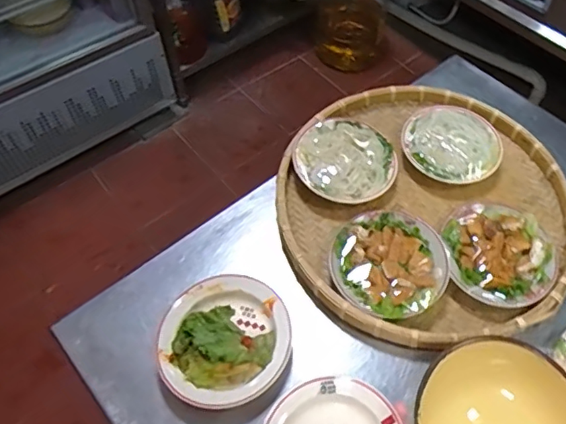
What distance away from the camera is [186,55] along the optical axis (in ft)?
4.545

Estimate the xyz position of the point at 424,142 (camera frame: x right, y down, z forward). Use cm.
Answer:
(20.6, -10.0, 72.9)

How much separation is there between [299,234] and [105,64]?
71.7 centimetres

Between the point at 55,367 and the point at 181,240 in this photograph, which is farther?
the point at 55,367

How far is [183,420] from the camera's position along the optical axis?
574mm

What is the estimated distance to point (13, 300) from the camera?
4.108ft

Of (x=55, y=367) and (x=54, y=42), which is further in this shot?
(x=55, y=367)

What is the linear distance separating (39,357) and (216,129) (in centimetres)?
69.4

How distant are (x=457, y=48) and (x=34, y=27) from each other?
1288 millimetres

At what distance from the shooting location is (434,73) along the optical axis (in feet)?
2.841

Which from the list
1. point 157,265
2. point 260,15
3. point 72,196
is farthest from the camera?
point 260,15

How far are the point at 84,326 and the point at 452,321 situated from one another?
0.425 meters

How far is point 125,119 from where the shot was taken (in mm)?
1342

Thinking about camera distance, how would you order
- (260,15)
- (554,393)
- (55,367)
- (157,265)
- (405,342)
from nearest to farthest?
(554,393) → (405,342) → (157,265) → (55,367) → (260,15)

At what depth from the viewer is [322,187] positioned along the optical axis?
0.702 meters

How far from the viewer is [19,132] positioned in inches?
43.92

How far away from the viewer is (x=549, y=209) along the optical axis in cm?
70.2

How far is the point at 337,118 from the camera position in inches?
29.63

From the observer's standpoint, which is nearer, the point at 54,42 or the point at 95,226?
the point at 54,42

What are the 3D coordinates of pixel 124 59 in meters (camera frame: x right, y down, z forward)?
(-0.356, -0.349, 1.200)

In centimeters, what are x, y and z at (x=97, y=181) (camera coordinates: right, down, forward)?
(-44.5, -7.9, 132.8)

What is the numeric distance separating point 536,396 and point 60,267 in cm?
107.7

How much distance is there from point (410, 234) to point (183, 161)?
0.896 metres
